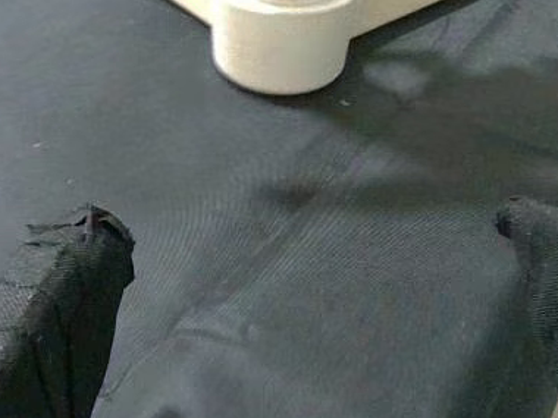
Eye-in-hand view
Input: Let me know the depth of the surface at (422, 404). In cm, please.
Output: 14 cm
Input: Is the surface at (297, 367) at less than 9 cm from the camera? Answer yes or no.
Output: no
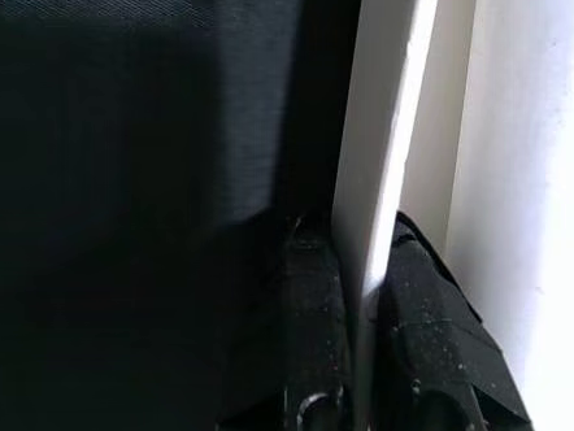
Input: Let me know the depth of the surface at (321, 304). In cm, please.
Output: 7 cm
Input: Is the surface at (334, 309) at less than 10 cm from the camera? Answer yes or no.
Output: yes
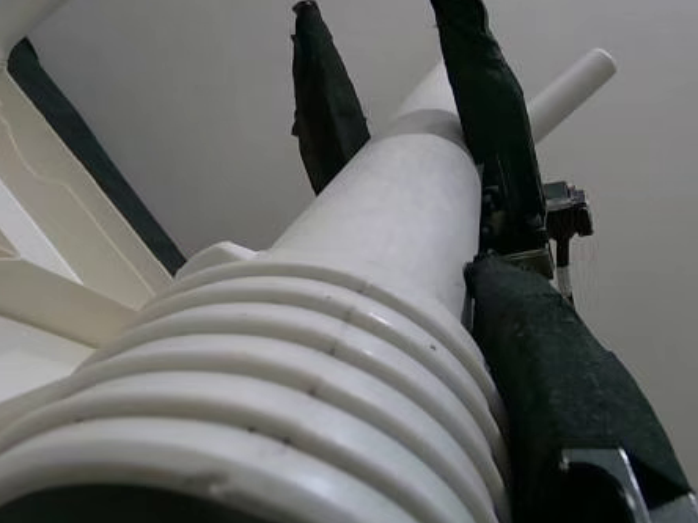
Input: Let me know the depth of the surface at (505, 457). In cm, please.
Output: 6 cm
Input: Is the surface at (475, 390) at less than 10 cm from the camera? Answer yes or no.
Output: yes
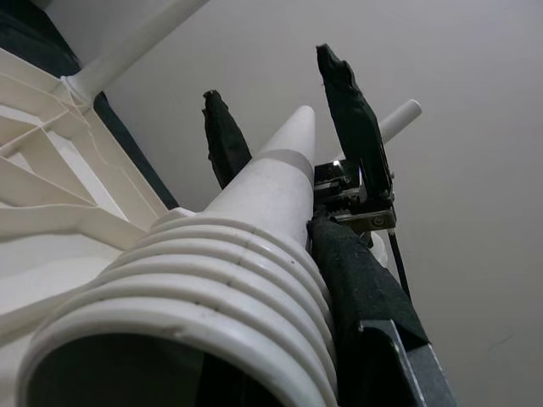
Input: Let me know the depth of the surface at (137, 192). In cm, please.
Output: 45 cm
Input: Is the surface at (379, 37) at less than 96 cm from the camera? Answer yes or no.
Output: yes
